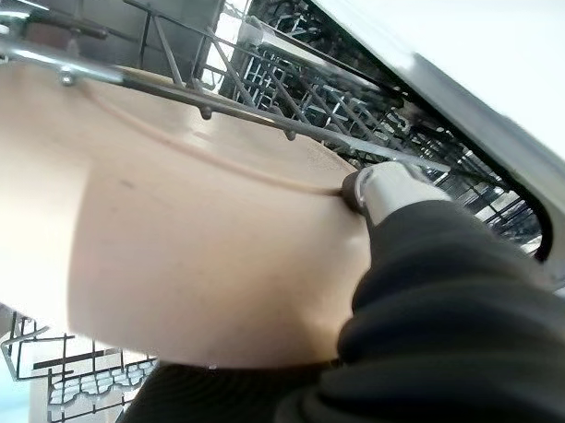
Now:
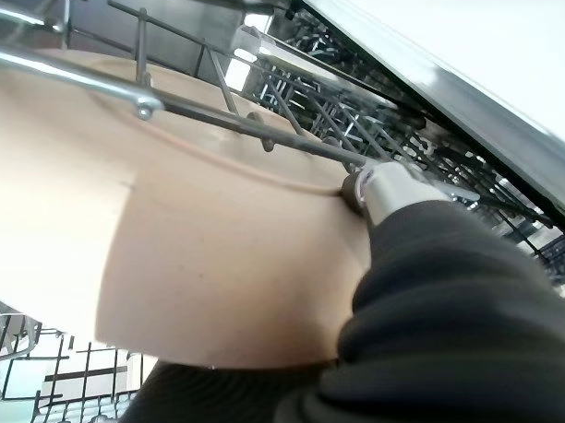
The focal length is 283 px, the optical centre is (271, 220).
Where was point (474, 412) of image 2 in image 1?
on the gripper
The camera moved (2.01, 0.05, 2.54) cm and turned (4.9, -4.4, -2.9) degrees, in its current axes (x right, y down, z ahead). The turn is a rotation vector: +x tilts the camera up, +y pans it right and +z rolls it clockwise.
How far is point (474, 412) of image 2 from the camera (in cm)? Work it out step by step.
Same point in image 1: it moves with the camera, so can't triangulate
Estimated depth ≈ 4.0 cm
